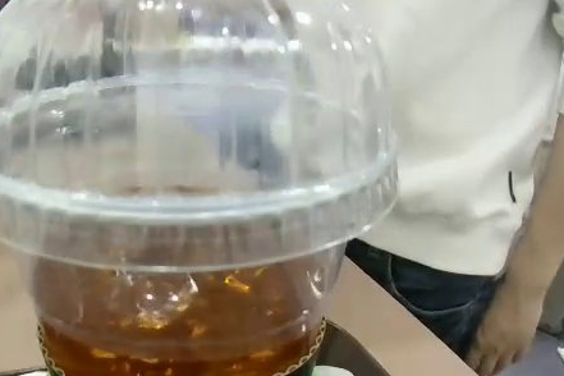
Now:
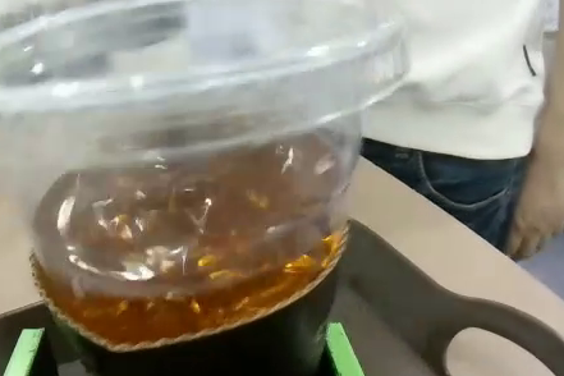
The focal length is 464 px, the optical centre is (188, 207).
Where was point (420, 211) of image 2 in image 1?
[398, 323]
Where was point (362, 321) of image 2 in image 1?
out of view
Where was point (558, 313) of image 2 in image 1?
out of view
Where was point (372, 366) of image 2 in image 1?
out of view
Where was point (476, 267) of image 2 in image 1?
out of view
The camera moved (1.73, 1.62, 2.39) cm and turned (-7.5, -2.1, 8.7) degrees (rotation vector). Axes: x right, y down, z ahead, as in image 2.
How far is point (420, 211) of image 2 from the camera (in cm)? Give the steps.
Same point in image 1: (398, 323)
Lens distortion: too large to triangulate
Depth ~ 27.2 cm
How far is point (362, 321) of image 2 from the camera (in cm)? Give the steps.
Same point in image 1: out of view, so can't triangulate
Depth ~ 20.7 cm
